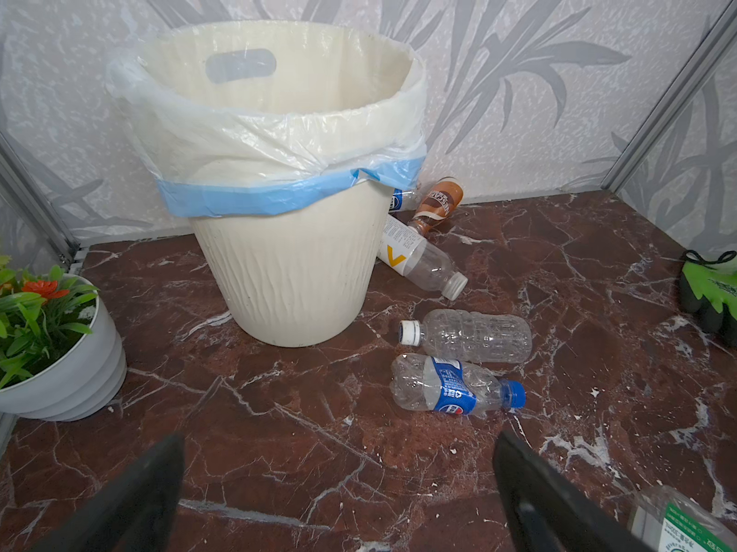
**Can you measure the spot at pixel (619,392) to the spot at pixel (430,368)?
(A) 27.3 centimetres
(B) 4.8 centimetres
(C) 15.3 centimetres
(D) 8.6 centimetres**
(A) 27.3 centimetres

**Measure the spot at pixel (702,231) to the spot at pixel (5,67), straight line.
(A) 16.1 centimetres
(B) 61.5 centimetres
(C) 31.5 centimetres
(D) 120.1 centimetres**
(D) 120.1 centimetres

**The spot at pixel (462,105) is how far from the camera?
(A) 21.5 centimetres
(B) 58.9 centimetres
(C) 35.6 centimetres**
(B) 58.9 centimetres

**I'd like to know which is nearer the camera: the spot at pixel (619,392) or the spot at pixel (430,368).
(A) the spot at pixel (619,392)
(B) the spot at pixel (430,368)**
(B) the spot at pixel (430,368)

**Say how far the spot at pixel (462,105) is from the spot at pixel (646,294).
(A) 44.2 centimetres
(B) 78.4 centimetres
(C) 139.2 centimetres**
(A) 44.2 centimetres

